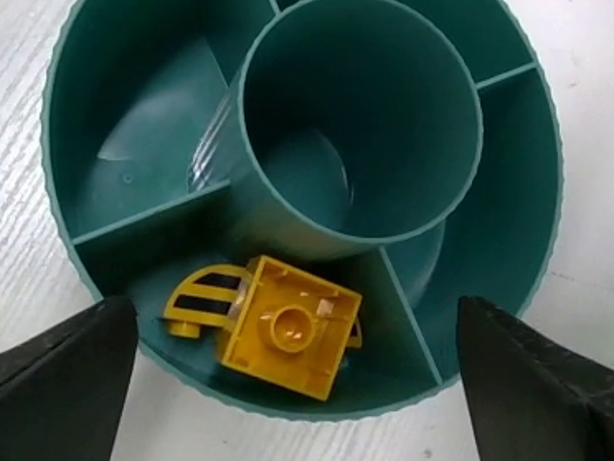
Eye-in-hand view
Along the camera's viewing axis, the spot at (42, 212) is 0.240 metres out.
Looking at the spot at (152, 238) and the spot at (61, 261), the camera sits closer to the spot at (152, 238).
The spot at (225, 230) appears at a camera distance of 0.199 metres.
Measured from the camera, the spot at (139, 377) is 0.243 metres away.
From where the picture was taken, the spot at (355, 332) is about 0.204 metres away.
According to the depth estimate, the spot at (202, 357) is 0.207 metres from the camera.
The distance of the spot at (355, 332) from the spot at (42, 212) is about 0.125 metres.
